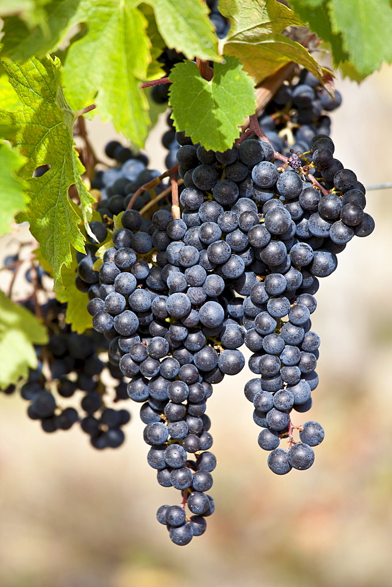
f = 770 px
### Has the green grape leaf at [211, 103] got more than 0.18 m of space between it and the camera?
Yep.

### distance camera the reddish stem at [276, 154]
0.400 m.

### Tell me the distance from the camera to the spot at [90, 418].
0.588 m.

### Compared with the spot at [71, 94], is the spot at [195, 474] farther from the camera?
Yep.

### For the log: distance between the bunch of grapes at [226, 302] and the reddish stem at [276, 154]?
0.085 m.

